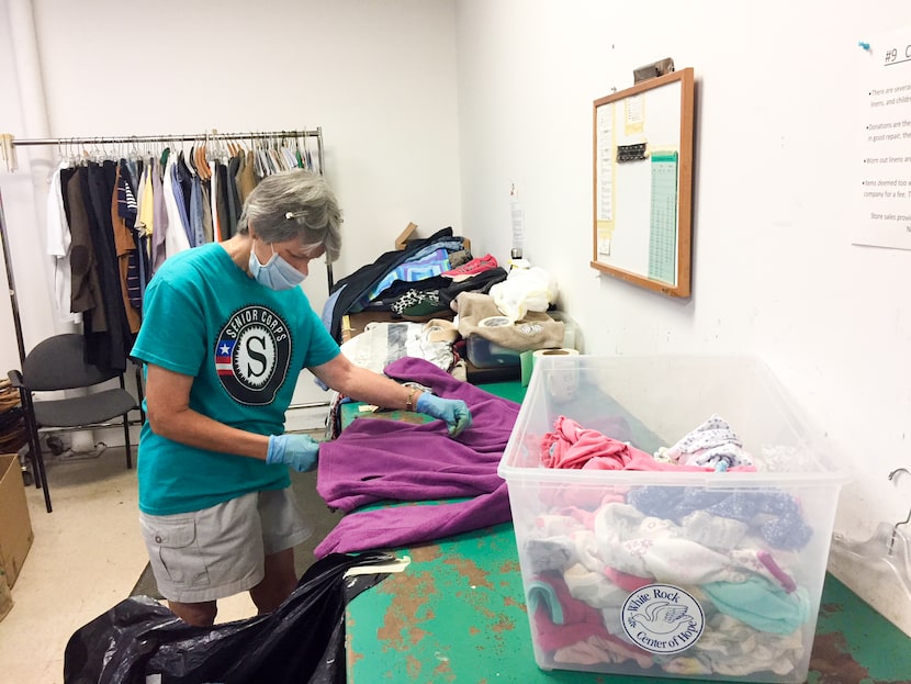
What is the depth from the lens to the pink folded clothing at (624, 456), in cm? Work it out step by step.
Edge pixels: (540, 445), (741, 447)
Real span parallel to the image plane ~ 33.6 cm
Span in pixels = sqrt((741 - 540)**2 + (447 - 445)**2) = 201 px
Focal length ~ 670 px
Depth = focal length * real span / span in pixels = 670 * 33.6 / 201 = 112.0 cm
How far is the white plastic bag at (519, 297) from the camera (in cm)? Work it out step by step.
Edge pixels: (502, 314), (548, 273)
Real span parallel to the image plane ~ 20.4 cm
Span in pixels = sqrt((548 - 502)**2 + (314 - 273)**2) = 62 px
Depth = focal length * real span / span in pixels = 670 * 20.4 / 62 = 220.5 cm
